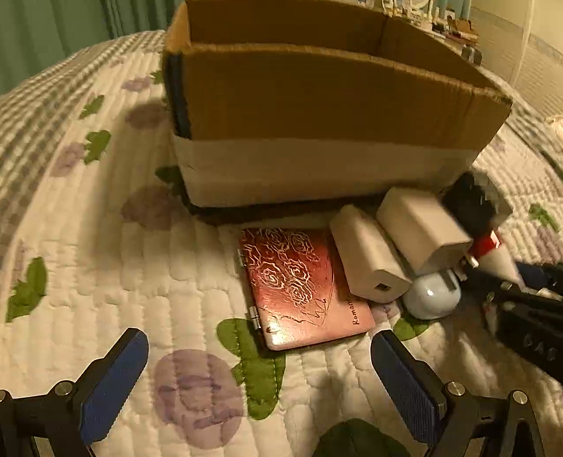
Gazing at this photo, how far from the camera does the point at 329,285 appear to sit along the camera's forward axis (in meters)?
0.144

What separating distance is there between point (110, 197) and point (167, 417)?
14.1cm

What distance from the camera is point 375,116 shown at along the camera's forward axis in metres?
0.116

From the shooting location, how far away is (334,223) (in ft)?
0.548

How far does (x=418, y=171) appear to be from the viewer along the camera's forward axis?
161 mm

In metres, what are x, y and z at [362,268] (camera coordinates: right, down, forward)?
(0.043, 0.020, 0.138)

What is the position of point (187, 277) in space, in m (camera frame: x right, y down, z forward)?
(-0.049, 0.025, 0.133)

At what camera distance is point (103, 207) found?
15.0 centimetres

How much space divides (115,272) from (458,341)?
21.3 cm

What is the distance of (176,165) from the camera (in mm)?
182

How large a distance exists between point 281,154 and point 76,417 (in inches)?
5.15

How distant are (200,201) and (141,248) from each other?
43 millimetres

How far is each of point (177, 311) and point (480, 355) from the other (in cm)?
19.2

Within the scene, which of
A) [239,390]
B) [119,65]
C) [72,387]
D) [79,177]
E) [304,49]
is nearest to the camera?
[72,387]

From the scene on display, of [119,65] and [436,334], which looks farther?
[119,65]

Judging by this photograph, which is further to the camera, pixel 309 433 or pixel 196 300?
pixel 196 300

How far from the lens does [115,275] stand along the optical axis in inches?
4.94

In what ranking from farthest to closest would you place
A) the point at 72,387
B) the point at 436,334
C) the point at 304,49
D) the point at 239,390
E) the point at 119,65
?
the point at 119,65 > the point at 436,334 > the point at 239,390 > the point at 304,49 > the point at 72,387

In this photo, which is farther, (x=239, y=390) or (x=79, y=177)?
(x=79, y=177)

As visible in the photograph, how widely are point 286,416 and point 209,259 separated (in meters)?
0.090

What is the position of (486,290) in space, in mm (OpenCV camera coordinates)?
(140, 37, 140)

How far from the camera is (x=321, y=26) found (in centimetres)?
22.6

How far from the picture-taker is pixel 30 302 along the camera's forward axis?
0.099 metres
